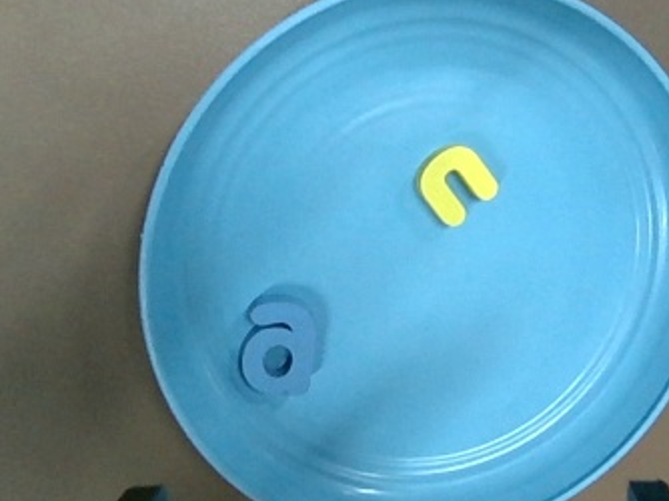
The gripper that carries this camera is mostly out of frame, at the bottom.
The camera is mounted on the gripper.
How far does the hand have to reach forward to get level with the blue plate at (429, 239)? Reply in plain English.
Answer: 113 mm in the pointing direction.
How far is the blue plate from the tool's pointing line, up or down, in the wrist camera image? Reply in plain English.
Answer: That's 37 mm up, gripper frame.
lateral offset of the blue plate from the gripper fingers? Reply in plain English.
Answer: About 4 mm to the right, I think.
